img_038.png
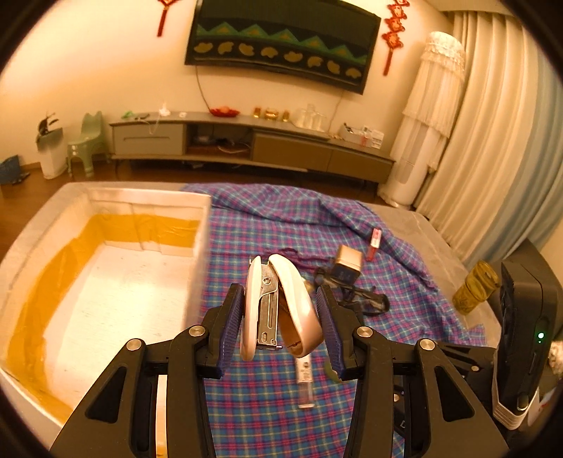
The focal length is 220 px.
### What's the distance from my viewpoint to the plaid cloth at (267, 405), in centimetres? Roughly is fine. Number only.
19

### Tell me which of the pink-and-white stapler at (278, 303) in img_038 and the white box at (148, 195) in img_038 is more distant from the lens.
white box

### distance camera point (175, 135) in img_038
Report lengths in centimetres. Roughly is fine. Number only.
127

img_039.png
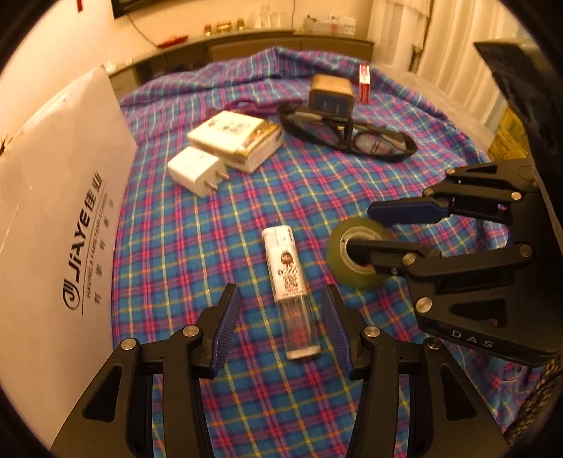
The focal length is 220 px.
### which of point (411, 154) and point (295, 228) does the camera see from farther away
point (411, 154)

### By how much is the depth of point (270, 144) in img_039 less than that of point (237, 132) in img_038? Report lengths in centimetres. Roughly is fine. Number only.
142

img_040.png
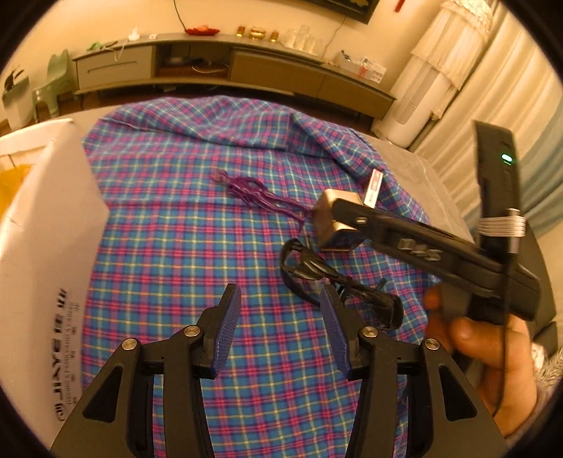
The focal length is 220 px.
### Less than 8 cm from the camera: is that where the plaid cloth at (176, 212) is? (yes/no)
no

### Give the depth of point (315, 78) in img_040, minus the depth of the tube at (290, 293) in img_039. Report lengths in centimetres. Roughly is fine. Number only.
96

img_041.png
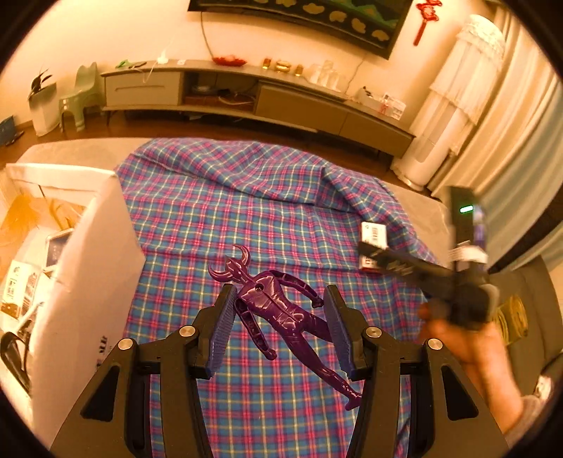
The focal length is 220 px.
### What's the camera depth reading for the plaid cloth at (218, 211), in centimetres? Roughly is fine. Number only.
27

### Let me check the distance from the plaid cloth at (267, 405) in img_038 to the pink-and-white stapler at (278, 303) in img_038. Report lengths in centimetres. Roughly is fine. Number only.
18

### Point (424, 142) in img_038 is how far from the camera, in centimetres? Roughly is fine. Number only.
136

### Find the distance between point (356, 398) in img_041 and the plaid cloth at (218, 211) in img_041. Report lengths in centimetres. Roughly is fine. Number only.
25

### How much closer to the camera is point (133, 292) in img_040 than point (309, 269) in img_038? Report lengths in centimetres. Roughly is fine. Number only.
22

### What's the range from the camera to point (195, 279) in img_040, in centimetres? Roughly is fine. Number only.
18

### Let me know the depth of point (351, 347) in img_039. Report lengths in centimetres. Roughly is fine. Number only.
7

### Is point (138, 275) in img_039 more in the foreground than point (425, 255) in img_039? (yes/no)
no

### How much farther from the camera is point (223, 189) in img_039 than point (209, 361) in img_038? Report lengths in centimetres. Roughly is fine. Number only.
10

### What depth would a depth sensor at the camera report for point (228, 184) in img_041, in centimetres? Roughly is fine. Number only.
30

